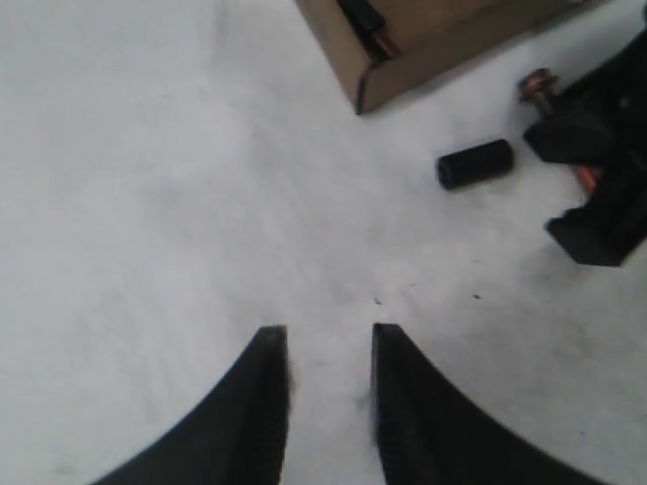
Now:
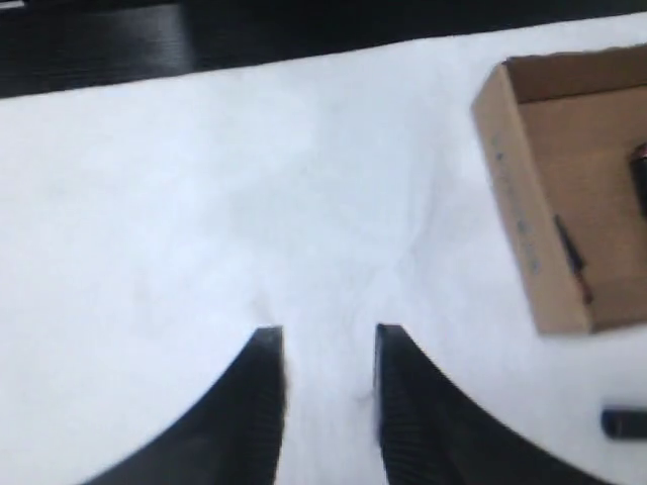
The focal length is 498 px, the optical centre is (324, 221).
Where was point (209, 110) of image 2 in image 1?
out of view
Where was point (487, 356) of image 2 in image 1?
[355, 224]
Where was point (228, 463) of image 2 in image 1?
on the gripper
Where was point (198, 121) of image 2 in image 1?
out of view
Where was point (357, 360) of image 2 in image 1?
[217, 274]
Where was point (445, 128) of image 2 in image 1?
out of view
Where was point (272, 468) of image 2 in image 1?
on the gripper
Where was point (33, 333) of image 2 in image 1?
out of view
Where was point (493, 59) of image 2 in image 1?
out of view
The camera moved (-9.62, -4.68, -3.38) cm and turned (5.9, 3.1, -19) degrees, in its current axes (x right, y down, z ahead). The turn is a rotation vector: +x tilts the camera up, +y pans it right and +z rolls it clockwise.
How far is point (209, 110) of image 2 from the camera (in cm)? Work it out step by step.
In image 1: out of view, so can't triangulate
Depth by eye ≈ 31.6 cm
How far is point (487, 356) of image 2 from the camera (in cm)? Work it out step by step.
In image 1: (355, 224)
Lens distortion: small
With the camera's turn undone = (355, 224) rotated by (-5.9, -3.1, 19) degrees = (317, 280)
Parallax in x = 317 − 487 = -170 px
Pixels from centre = 317 − 324 = -7 px
Depth = (focal length × move right − pixels from centre × move ahead) ÷ parallax = (498 × (-9.62) − (-7) × (-3.38)) ÷ (-170) = (-4790.76 − 23.66) ÷ (-170) = -4814.42 ÷ (-170) = 28.3 cm
